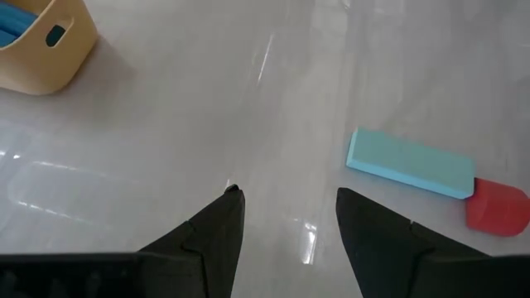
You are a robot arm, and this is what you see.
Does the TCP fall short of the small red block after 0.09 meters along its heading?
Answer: no
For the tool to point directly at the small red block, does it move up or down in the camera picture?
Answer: down
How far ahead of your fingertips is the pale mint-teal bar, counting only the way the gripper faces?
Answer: 0.087 meters
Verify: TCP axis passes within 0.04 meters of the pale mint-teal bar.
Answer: no
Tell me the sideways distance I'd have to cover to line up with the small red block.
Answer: 0.148 meters to the right
